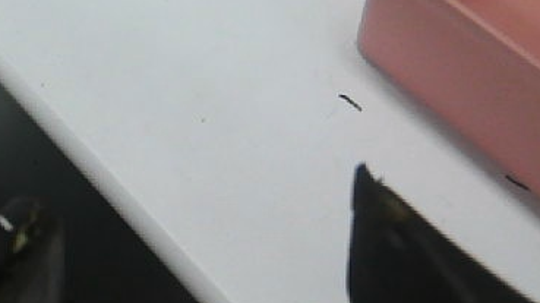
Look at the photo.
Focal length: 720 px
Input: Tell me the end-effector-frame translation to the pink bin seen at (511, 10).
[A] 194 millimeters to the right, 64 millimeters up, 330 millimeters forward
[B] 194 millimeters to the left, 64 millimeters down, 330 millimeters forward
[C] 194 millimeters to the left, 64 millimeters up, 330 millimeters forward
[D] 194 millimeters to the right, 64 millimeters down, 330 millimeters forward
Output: D
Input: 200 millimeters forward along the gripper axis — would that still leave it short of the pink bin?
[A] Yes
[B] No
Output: A
